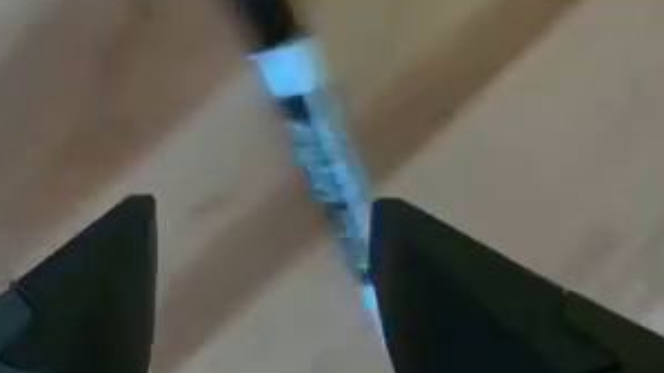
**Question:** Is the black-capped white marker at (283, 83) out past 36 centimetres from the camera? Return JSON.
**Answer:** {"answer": false}

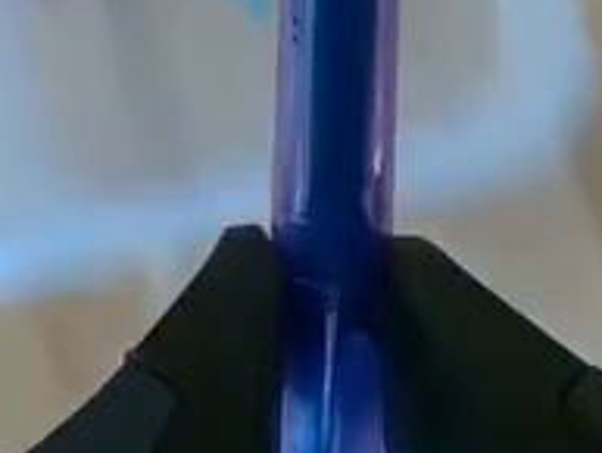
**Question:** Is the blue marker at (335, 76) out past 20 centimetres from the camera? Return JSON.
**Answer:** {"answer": false}

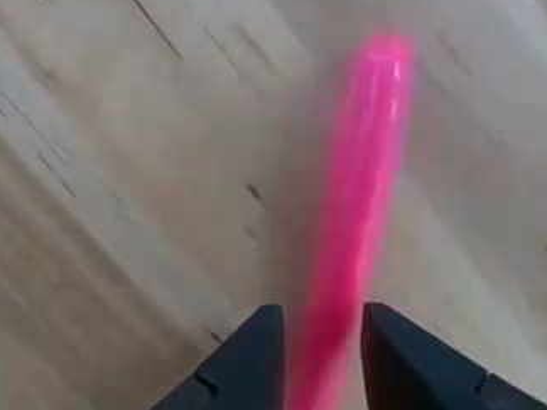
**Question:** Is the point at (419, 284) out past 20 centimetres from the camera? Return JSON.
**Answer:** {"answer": false}

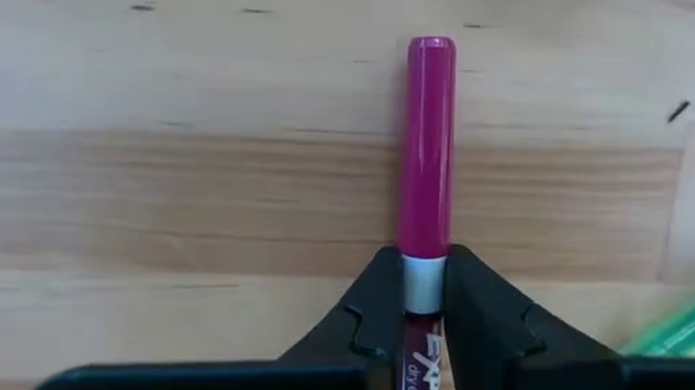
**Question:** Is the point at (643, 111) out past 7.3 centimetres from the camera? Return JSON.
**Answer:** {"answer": true}

